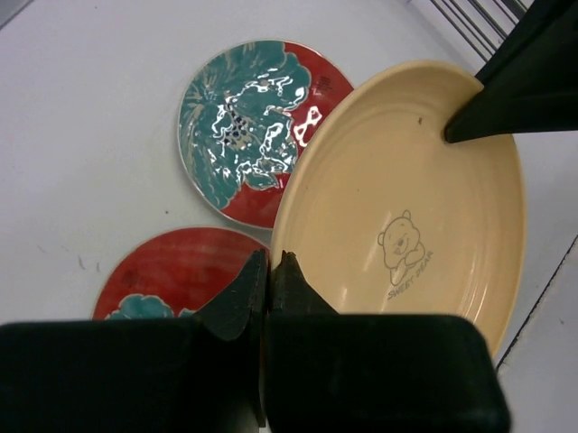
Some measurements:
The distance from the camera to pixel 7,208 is 35.2 centimeters.
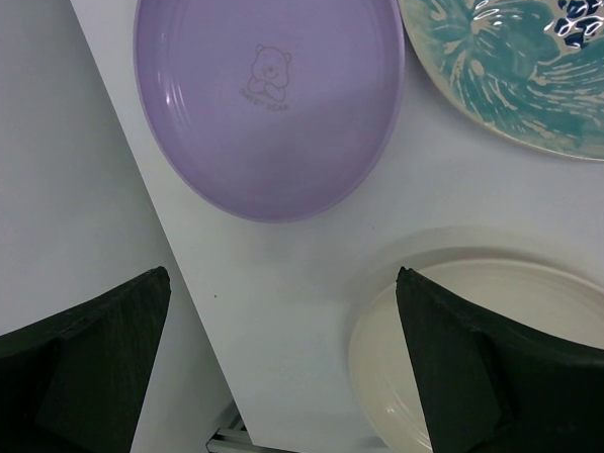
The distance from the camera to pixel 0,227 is 33.2 centimeters.
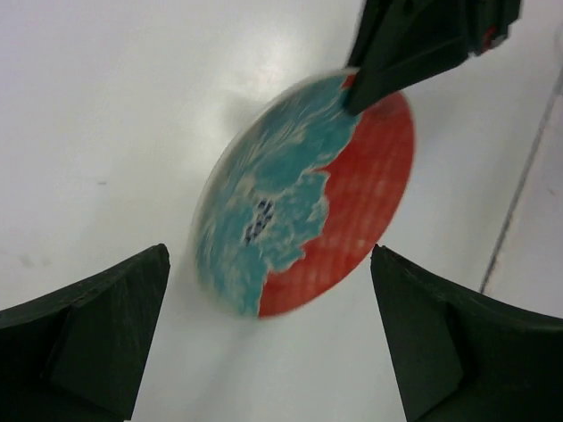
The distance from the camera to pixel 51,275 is 33.4 centimeters.
